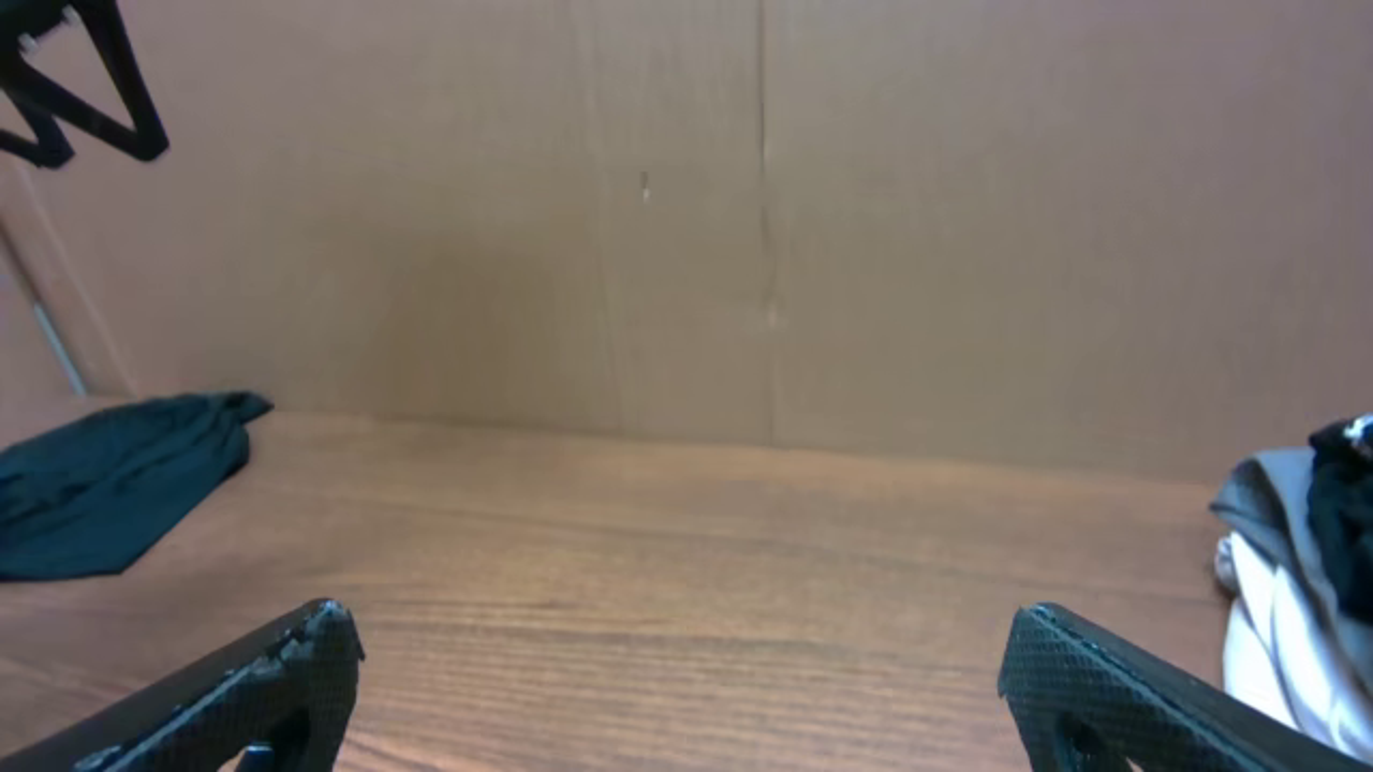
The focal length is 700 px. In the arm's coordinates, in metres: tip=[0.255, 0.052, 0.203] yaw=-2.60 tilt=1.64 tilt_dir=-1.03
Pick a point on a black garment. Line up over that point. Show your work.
Black garment: pixel (1341, 468)
Going straight down, the gripper lands: below the image
Error right in the image: about 0.327 m
Error up in the image: about 0.237 m
Image right, in the arm's axes = (cos(yaw), sin(yaw)) = (cos(-2.60), sin(-2.60)) = (-0.857, -0.516)
Image up, in the arm's axes = (-sin(yaw), cos(yaw)) = (0.516, -0.857)
Move = error right * image right + error up * image up = 0.327 * (-0.857, -0.516) + 0.237 * (0.516, -0.857) = (-0.158, -0.372) m
Goal = tip + move = (0.255, 0.052) + (-0.158, -0.372) = (0.097, -0.320) m
Length of the move = sqrt((-0.158)^2 + (-0.372)^2) = 0.404 m
Lined up to begin with (within 0.02 m)? 0.404 >= 0.02, so no
